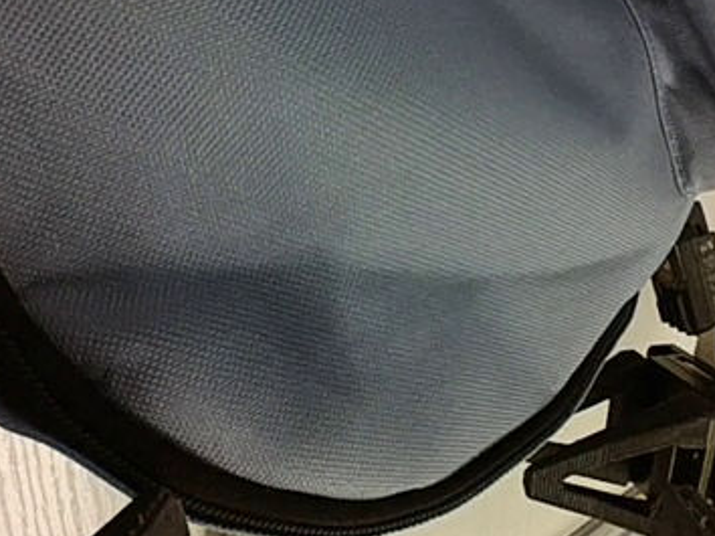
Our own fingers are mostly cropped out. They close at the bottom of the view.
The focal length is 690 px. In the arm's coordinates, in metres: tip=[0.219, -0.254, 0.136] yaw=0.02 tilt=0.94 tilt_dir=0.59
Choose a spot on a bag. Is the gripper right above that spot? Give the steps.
Bag: at (263, 67)
Where the gripper would land: (285, 459)
Error right in the picture: about -0.003 m
Error up in the picture: about 0.070 m
Picture right, in the arm's axes = (cos(yaw), sin(yaw)) = (cos(0.02), sin(0.02)) = (1.000, 0.020)
Picture up, in the arm's axes = (-sin(yaw), cos(yaw)) = (-0.020, 1.000)
Move = error right * picture right + error up * picture up = -0.003 * (1.000, 0.020) + 0.070 * (-0.020, 1.000) = (-0.004, 0.070) m
New position = tip + move = (0.219, -0.254) + (-0.004, 0.070) = (0.215, -0.184) m
Length of the move = sqrt((-0.004)^2 + 0.070^2) = 0.070 m
Lined up (within 0.02 m)? 0.070 >= 0.02, so no
